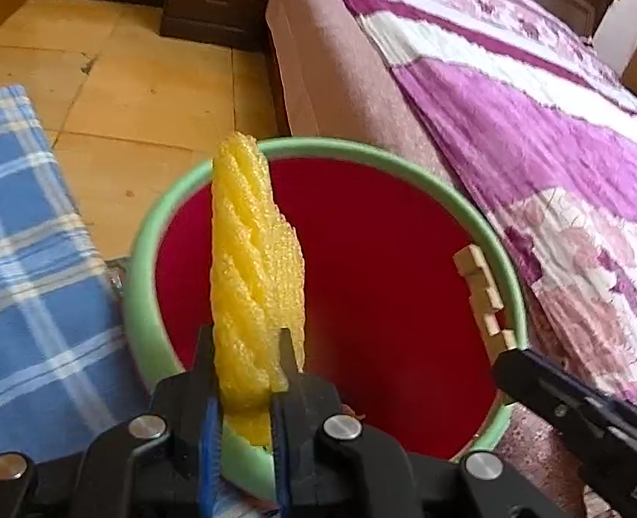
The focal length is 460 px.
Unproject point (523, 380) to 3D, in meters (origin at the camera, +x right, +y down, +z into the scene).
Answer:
(0.085, 0.050, 0.171)

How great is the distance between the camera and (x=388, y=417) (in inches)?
15.34

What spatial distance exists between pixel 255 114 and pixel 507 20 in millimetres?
1101

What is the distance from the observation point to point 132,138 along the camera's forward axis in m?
1.161

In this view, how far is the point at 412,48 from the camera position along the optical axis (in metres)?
0.864

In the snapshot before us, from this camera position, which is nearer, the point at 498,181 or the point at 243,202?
the point at 243,202

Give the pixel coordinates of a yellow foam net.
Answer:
[254,281]

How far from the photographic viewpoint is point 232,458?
0.567ft

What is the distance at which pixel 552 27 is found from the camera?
1719 mm

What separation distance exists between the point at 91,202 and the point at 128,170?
151mm

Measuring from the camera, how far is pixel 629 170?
904 mm

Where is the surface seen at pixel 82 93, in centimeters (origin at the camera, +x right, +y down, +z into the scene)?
(-72.0, -51.1, 121.4)

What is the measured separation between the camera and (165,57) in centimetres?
150.6

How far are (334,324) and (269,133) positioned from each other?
1.059m

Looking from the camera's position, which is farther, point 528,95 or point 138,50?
point 138,50

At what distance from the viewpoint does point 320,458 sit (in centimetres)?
7.6

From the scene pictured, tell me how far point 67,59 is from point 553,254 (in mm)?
1571

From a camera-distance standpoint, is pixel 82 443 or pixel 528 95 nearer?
pixel 82 443
